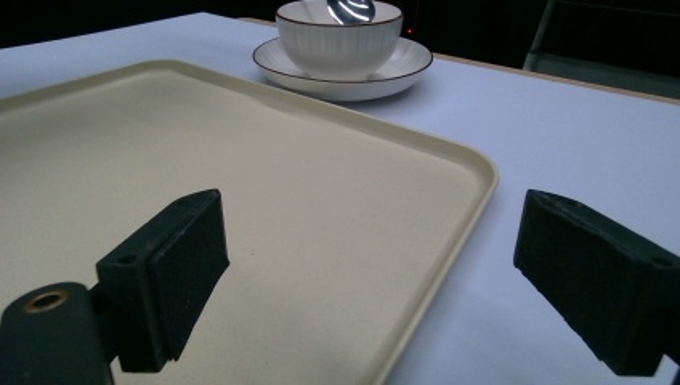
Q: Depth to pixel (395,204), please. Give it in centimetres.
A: 20.6
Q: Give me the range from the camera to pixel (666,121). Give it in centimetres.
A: 30.2
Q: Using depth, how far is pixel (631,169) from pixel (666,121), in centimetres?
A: 11.0
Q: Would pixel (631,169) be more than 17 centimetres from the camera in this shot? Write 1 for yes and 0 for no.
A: 1
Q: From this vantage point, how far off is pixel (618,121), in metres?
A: 0.301
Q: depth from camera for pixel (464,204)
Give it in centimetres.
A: 20.5
